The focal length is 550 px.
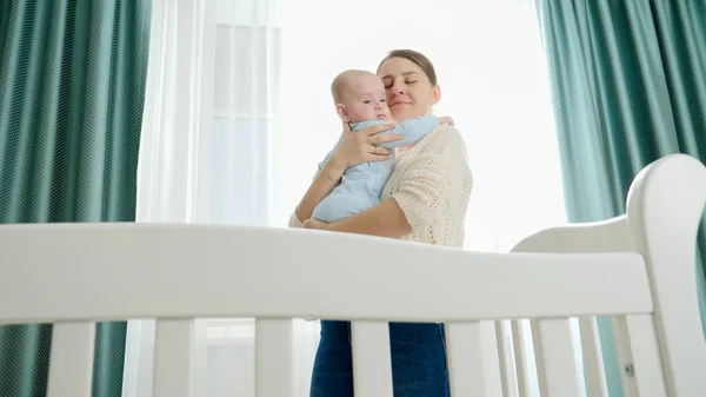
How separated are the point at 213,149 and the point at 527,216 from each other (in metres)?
1.12

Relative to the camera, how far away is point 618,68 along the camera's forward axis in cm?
211

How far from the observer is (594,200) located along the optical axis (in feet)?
6.42

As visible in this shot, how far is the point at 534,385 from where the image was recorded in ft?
5.78

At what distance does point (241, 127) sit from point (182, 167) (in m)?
0.24

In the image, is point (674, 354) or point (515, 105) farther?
point (515, 105)

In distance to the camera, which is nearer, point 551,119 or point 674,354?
point 674,354

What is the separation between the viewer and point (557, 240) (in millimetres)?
953

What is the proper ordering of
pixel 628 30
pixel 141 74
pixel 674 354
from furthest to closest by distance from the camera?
pixel 628 30 > pixel 141 74 > pixel 674 354

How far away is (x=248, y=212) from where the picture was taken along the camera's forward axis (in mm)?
1772

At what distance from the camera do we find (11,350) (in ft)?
5.00

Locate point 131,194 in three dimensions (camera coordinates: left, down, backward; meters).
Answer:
(0.70, -0.01, -1.73)

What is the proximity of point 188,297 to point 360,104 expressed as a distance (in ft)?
2.11

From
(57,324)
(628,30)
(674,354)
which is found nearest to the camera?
(57,324)

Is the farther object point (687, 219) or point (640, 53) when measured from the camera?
point (640, 53)

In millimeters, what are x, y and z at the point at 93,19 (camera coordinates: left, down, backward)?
(858, -591, -1807)

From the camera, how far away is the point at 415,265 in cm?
50

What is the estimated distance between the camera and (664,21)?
7.16ft

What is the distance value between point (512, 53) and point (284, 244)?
1914mm

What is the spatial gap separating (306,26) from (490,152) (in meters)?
0.81

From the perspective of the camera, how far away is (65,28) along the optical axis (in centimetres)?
183

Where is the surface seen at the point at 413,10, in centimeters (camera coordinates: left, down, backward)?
(-23, -73, -211)

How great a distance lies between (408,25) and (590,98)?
2.45 ft
